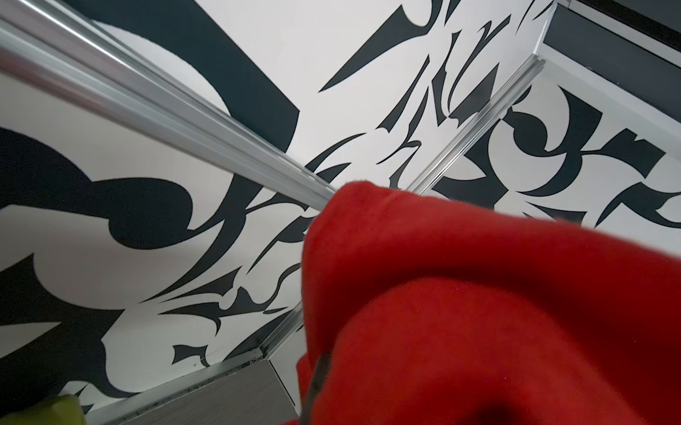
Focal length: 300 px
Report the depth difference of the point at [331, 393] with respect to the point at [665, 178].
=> -533 mm
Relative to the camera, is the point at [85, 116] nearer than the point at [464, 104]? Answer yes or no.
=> Yes
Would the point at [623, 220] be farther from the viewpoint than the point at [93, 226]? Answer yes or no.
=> Yes
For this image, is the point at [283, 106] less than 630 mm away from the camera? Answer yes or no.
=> Yes
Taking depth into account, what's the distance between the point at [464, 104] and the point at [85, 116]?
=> 612 mm
